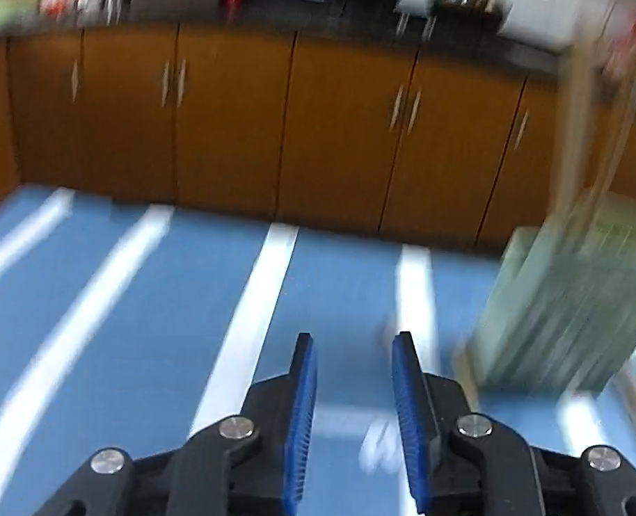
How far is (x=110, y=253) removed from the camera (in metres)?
0.37

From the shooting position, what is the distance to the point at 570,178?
0.606 ft

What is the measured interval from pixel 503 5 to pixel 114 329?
1605mm

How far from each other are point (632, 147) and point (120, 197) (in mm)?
2010

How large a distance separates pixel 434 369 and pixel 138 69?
1377 mm

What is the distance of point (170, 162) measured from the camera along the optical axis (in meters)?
1.45

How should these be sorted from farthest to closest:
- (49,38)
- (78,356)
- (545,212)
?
(545,212) > (49,38) > (78,356)

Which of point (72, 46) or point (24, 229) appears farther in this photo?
point (72, 46)

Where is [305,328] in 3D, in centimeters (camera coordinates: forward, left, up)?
(33.1, 1.0, -5.5)

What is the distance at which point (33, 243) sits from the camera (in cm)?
36.2

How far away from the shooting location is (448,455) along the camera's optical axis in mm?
72

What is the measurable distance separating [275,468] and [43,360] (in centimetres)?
27.4

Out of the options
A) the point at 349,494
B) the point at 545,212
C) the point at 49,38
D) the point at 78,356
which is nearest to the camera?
the point at 349,494

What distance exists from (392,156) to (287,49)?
0.50 meters

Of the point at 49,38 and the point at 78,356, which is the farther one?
the point at 49,38

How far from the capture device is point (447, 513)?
0.06 meters

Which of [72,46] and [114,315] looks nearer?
[114,315]

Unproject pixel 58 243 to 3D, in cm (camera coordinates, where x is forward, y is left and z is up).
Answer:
(36.9, 25.8, 1.2)

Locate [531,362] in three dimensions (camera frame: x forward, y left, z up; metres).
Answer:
(0.271, -0.150, -0.076)

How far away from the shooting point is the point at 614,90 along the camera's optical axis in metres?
1.18

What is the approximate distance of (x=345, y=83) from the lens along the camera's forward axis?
126.8 cm

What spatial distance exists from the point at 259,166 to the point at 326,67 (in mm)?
413

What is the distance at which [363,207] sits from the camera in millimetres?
1521
